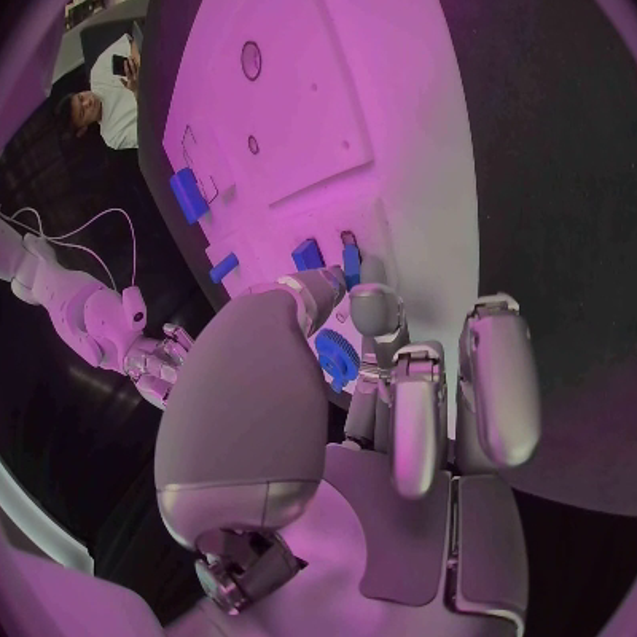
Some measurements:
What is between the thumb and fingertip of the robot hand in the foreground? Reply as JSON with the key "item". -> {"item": "small narrow blue piece"}
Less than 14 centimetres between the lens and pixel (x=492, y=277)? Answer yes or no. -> Yes
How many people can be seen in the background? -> One person
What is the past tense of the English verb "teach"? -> The past tense of "teach" is "taught".
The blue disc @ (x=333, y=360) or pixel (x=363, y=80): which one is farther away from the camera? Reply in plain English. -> The blue disc @ (x=333, y=360) is deeper.
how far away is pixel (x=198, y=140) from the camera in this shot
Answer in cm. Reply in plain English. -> About 17.0 centimetres.
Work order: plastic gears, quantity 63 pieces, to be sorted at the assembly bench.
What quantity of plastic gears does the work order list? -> 63 pieces
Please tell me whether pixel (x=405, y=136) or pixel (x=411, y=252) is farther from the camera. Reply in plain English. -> Pixel (x=411, y=252), I'd say.
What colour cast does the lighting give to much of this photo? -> Much of the photo has a strong pink-purple cast.
